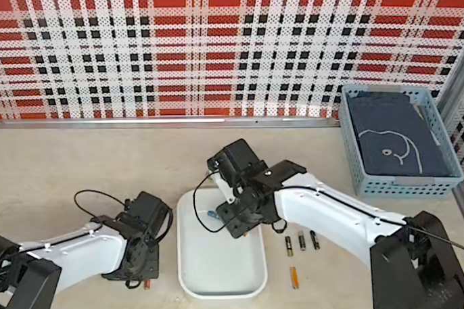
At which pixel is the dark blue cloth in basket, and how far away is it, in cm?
(393, 137), 108.5 cm
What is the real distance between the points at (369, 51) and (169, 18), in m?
0.466
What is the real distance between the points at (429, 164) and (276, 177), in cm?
51.6
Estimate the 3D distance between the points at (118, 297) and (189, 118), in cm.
52.3
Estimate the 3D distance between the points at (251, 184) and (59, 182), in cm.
54.9
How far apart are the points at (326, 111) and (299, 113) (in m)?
0.070
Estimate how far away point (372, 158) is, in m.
1.055
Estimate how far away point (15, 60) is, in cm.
114.1
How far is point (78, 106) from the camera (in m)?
1.275
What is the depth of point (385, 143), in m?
1.078
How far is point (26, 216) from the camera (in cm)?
107.1
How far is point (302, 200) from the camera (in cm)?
65.6
